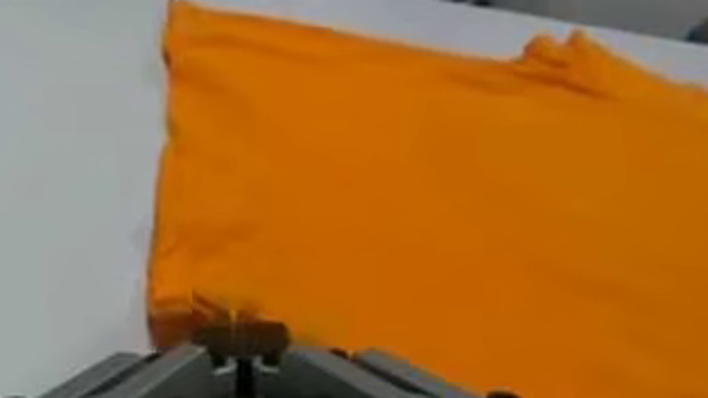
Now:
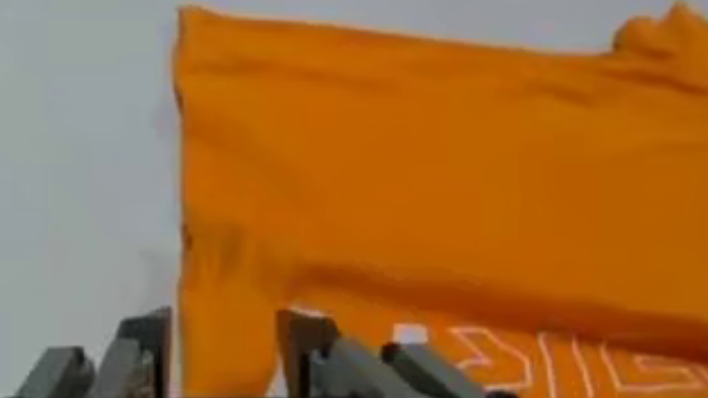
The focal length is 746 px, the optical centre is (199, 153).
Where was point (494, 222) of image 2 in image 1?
[436, 275]
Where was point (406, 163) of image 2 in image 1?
[355, 215]
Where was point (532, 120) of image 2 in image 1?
[483, 184]
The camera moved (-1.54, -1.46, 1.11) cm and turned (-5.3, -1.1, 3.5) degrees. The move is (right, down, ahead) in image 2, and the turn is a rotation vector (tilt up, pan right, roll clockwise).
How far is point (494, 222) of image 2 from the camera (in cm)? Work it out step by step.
Match in image 1: (436, 275)
Lens distortion: small
Corrected for the turn = (436, 275) rotated by (5.3, 1.1, -3.5) degrees = (454, 191)
Shift in x = 454 − 494 = -40 px
Pixels from centre = 454 − 199 = 255 px
Depth = (focal length × move right − pixels from centre × move ahead) / shift = (746 × (-1.54) − 255 × 1.11) / (-40) = (-1148.84 − 283.05) / (-40) = -1431.89 / (-40) = 35.8 cm
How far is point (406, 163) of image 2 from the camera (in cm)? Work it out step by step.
Match in image 1: (355, 215)
Lens distortion: small
Corrected for the turn = (355, 215) rotated by (5.3, 1.1, -3.5) degrees = (371, 136)
Shift in x = 371 − 406 = -35 px
Pixels from centre = 371 − 199 = 172 px
Depth = (focal length × move right − pixels from centre × move ahead) / shift = (746 × (-1.54) − 172 × 1.11) / (-35) = (-1148.84 − 190.92) / (-35) = -1339.76 / (-35) = 38.3 cm
